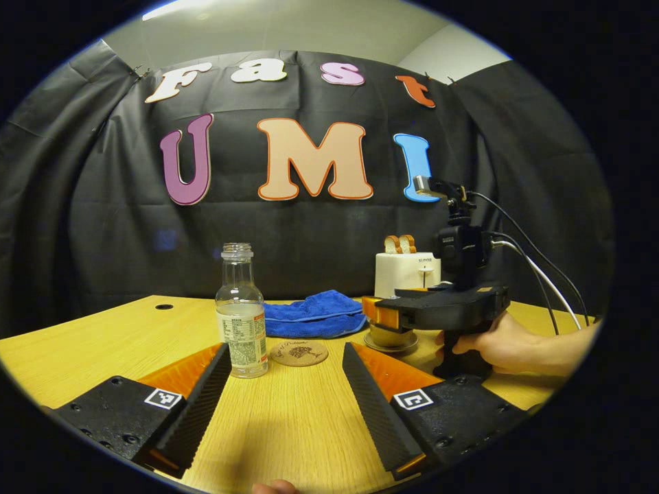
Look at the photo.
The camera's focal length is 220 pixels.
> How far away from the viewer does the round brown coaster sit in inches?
approximately 12.0in
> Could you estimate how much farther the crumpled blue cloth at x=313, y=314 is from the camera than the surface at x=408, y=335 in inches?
approximately 4.8in
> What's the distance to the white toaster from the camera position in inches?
approximately 18.4in
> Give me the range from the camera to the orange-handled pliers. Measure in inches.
not in view
